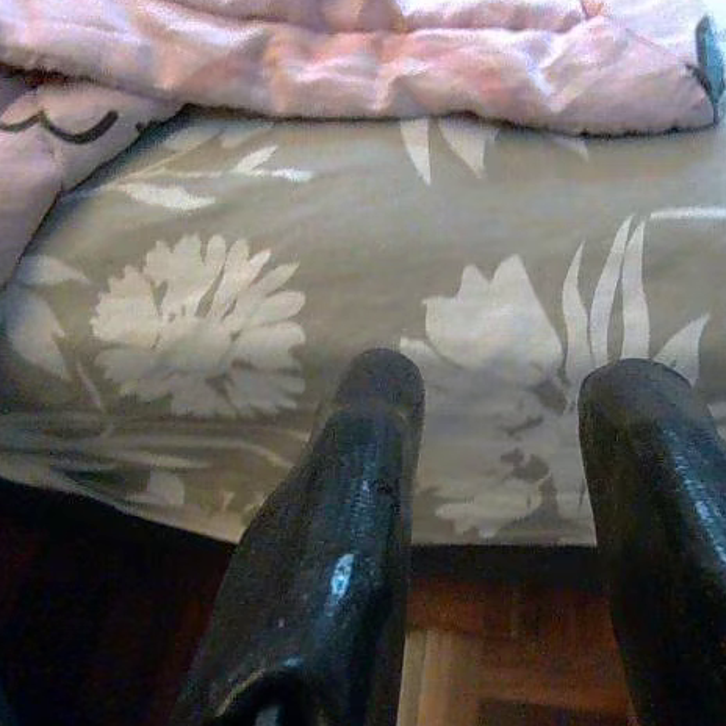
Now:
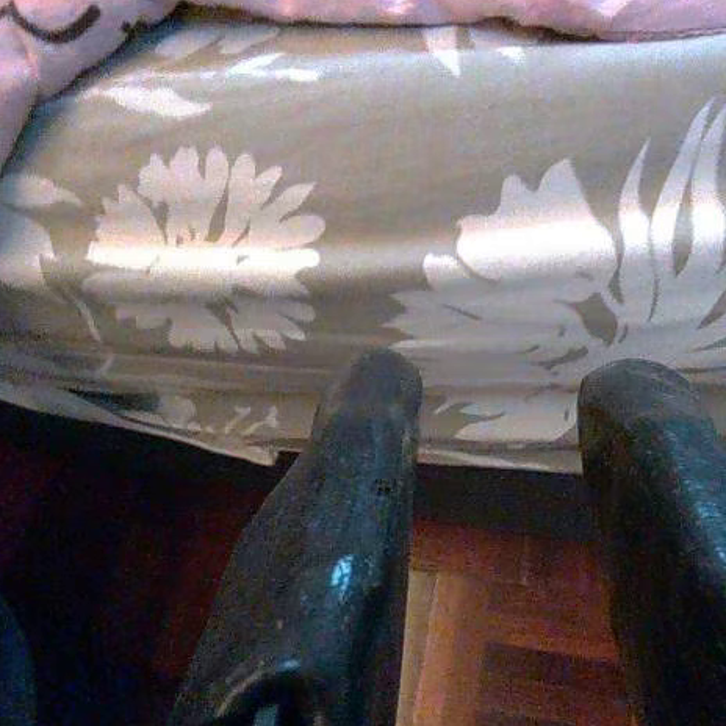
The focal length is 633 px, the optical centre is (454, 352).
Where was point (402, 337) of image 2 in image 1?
hidden
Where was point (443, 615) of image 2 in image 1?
[441, 673]
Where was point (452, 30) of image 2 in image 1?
[426, 122]
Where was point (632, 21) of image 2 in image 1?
[576, 115]
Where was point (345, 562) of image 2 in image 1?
on the gripper
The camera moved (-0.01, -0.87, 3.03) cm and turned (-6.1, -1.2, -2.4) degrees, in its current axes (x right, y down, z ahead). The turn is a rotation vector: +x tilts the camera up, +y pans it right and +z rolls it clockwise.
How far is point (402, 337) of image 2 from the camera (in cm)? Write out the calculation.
In image 1: hidden, so can't triangulate
Estimated depth ≈ 23.7 cm
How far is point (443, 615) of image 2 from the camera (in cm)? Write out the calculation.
In image 1: (441, 673)
Lens distortion: small
With the camera's turn undone = (441, 673) rotated by (6.1, 1.2, 2.4) degrees = (443, 592)
Parallax in y = 592 − 615 = -23 px
Pixels from centre = 592 − 352 = 240 px
Depth = (focal length × move down − pixels from centre × move ahead) ÷ parallax = (633 × (-0.87) − 240 × 3.03) ÷ (-23) = (-550.71 − 727.2) ÷ (-23) = -1277.91 ÷ (-23) = 55.6 cm
